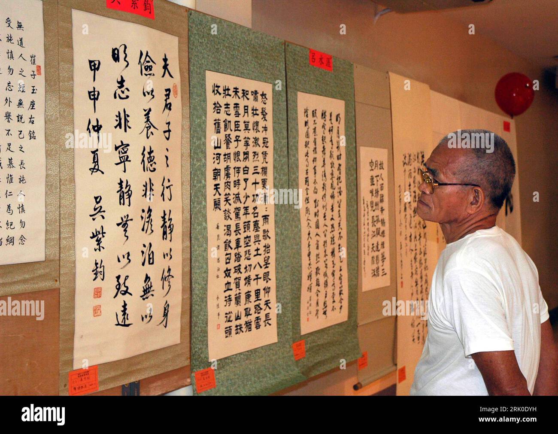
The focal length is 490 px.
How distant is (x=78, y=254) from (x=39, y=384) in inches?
12.9

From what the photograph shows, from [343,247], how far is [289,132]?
592mm

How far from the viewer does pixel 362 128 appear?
2359 millimetres

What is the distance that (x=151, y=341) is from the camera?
1.44 m

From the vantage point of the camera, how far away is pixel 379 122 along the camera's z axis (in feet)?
8.14

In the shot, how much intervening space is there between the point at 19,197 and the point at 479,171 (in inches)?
42.2

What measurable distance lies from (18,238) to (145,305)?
1.32 ft

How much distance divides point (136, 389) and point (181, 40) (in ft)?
3.47

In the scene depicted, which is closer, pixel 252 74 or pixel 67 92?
pixel 67 92

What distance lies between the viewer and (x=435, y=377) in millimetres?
1096

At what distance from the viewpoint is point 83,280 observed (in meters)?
1.30

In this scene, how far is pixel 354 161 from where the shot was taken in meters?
2.29

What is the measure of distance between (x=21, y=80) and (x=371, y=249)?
169 cm

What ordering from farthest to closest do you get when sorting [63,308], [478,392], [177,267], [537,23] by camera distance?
[537,23] → [177,267] → [63,308] → [478,392]

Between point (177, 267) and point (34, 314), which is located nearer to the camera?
point (34, 314)

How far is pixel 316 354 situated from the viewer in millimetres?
2027

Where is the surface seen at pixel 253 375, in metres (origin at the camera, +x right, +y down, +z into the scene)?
(-0.09, 0.55, 1.72)

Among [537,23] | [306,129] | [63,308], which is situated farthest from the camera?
[537,23]

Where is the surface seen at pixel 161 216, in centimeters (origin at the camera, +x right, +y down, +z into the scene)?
(-35, 0, 147)

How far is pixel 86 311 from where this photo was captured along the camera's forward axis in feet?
4.27

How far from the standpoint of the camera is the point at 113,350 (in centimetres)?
135

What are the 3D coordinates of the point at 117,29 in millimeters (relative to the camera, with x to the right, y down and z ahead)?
(-447, -520, 1366)

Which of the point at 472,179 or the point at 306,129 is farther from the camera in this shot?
the point at 306,129
